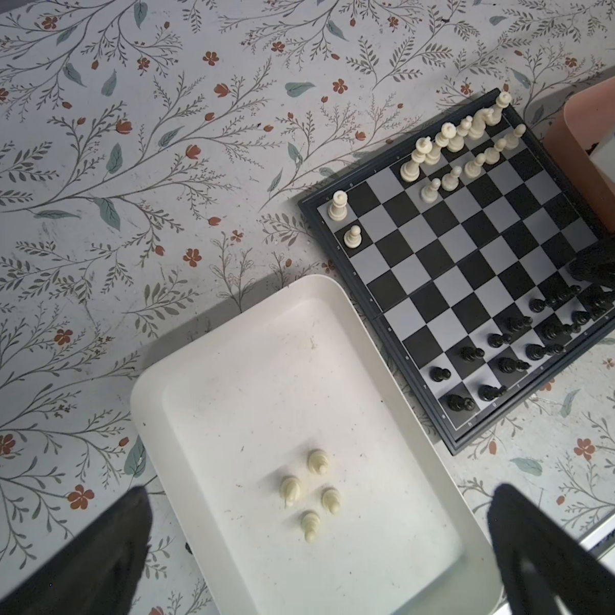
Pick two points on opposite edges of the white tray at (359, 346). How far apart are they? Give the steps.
Physical size ≈ 19.1 cm
Edges: (195, 560), (423, 429)
Size in the image = √((423 - 195)² + (560 - 429)²) = 263 px
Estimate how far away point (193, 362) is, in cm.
29.8
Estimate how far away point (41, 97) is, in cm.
35.1
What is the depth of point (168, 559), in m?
0.274
